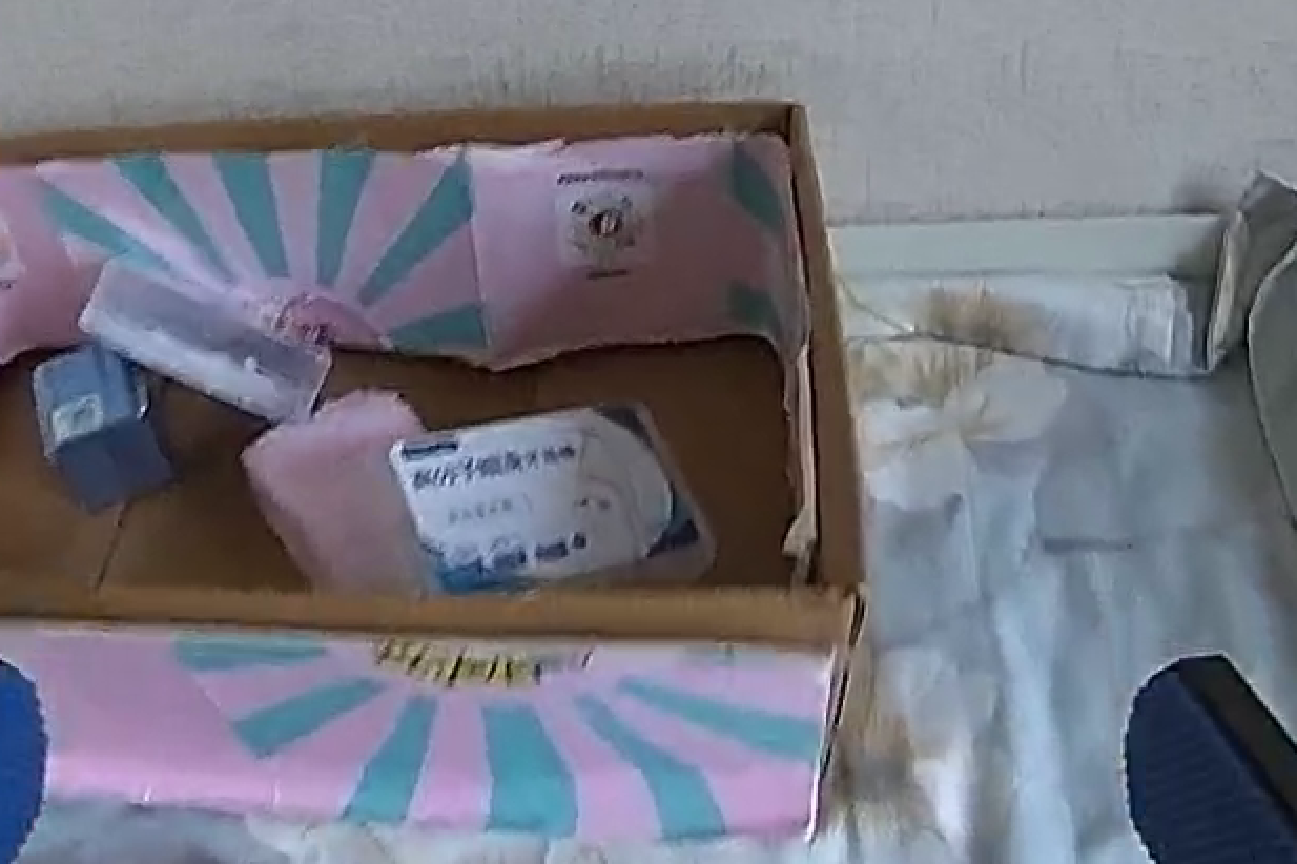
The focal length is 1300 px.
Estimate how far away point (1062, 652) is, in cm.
36.9
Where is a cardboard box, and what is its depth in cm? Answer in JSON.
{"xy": [637, 711], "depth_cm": 28.9}
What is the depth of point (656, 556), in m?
0.362
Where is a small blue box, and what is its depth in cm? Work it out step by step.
Pixel: (101, 438)
Opposite edges: (72, 347), (122, 501)
Span in the image = √((122 − 72)² + (501 − 347)²) = 162 px
Actual span ≈ 5.6 cm
Distance from the camera = focal length × actual span ÷ span in the image = 1300 × 5.6 ÷ 162 = 44.9 cm
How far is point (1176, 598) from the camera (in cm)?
37.2
